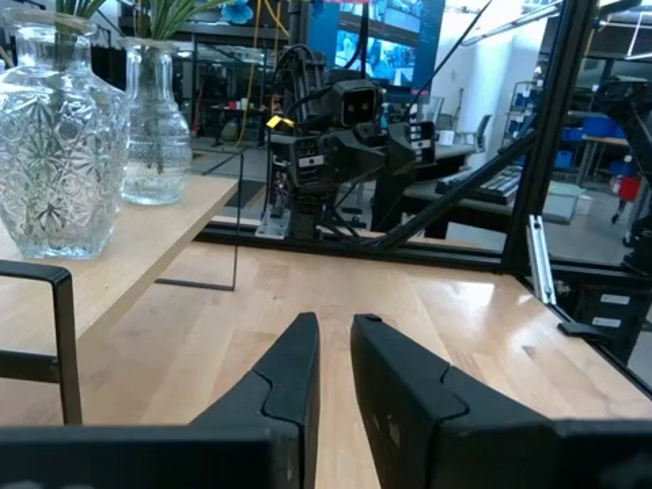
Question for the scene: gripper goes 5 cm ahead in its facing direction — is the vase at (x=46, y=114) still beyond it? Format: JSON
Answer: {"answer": true}
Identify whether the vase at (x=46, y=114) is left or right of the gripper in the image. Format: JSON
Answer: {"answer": "left"}
